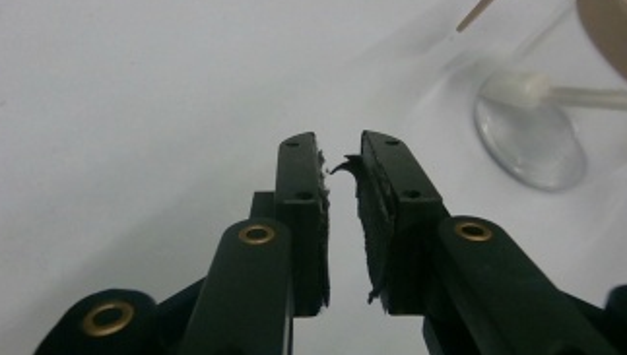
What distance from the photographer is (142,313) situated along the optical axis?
0.060 m

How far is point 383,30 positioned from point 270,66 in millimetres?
79

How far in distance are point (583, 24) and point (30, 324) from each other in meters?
0.234

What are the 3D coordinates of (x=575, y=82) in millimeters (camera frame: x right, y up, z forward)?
(119, 43, 191)

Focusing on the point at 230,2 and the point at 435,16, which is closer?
the point at 230,2

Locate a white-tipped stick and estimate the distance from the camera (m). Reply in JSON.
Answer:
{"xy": [527, 90], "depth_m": 0.218}

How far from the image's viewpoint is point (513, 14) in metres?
0.296

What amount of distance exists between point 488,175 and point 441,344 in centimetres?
16.9

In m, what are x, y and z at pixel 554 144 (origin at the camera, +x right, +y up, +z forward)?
(0.131, 0.018, 0.230)

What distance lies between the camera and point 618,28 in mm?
156

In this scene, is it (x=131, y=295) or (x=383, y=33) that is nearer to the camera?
(x=131, y=295)

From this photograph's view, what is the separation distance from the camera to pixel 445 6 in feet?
0.912

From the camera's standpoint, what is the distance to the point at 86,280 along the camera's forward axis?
0.151 meters

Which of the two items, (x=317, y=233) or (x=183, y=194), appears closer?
(x=317, y=233)

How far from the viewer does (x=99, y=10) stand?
204 mm

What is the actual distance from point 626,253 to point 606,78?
4.30 inches

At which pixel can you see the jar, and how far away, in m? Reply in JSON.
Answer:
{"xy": [565, 78], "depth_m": 0.194}

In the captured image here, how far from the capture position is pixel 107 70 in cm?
19.0

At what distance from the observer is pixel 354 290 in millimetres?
177
